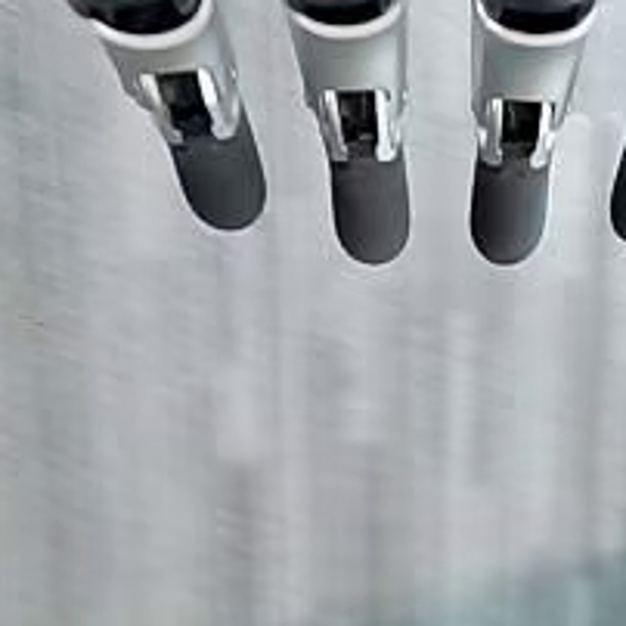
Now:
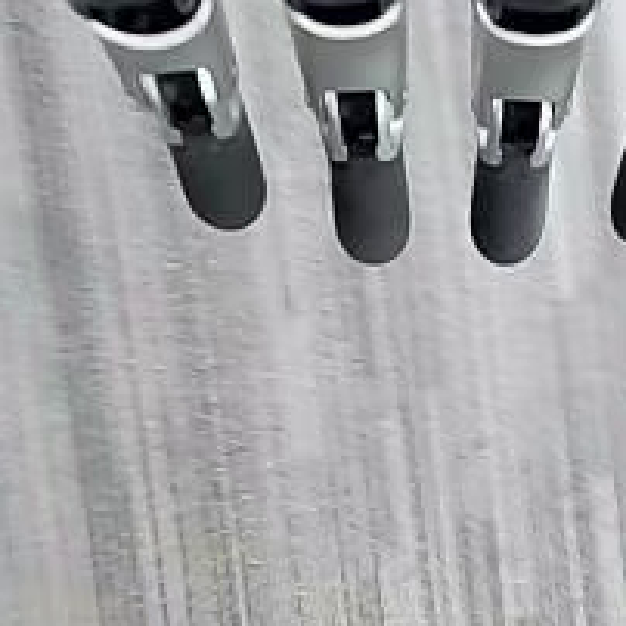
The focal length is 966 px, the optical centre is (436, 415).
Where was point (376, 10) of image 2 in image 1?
on the gripper
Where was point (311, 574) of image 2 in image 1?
[139, 378]
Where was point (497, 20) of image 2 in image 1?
on the gripper
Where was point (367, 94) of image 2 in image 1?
on the gripper
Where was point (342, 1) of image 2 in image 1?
on the gripper
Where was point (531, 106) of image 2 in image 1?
on the gripper
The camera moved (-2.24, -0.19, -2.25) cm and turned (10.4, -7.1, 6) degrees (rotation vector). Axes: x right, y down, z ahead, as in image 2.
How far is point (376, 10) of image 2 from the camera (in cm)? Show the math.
Same point in image 1: it moves with the camera, so can't triangulate
Estimated depth ≈ 13.1 cm
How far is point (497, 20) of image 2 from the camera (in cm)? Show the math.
Same point in image 1: it moves with the camera, so can't triangulate
Estimated depth ≈ 13.6 cm
